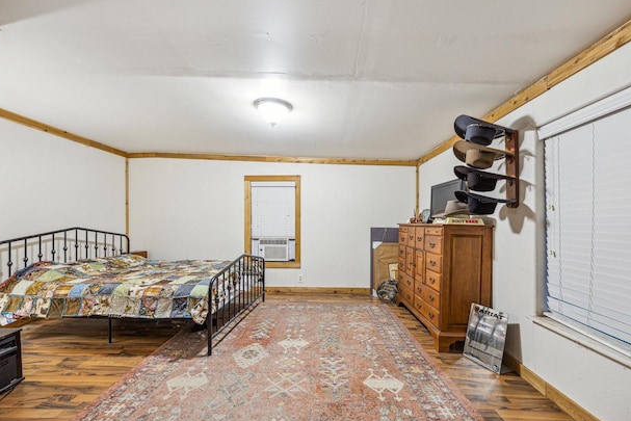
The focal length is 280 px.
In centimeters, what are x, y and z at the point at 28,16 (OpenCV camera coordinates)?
(-163, -110, 162)

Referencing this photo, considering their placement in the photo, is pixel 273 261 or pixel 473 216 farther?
pixel 273 261

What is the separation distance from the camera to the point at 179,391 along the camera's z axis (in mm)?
2143

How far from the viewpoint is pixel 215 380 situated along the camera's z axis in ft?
7.46

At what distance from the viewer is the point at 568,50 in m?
1.89

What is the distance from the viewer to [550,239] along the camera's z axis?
227 cm

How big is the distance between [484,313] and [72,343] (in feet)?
13.8

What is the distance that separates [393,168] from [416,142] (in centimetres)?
114

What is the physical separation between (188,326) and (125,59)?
111 inches

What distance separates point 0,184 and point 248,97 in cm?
298

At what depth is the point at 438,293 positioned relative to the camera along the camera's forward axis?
116 inches

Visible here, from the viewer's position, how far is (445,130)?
3582 mm

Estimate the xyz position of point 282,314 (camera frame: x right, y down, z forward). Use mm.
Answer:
(-455, 1422, 3867)

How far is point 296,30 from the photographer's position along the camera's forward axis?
1.70 metres

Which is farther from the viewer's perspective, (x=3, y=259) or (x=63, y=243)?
(x=63, y=243)

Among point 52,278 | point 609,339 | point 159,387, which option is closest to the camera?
point 609,339

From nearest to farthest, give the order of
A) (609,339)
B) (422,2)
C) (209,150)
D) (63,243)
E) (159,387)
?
(422,2), (609,339), (159,387), (63,243), (209,150)

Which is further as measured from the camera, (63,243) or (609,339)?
(63,243)

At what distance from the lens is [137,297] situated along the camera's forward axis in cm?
274

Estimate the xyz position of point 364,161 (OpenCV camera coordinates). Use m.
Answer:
(0.90, -0.89, 5.22)

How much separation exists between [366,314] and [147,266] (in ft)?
10.2

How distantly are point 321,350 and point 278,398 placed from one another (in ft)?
2.69

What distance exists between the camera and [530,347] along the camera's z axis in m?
2.32
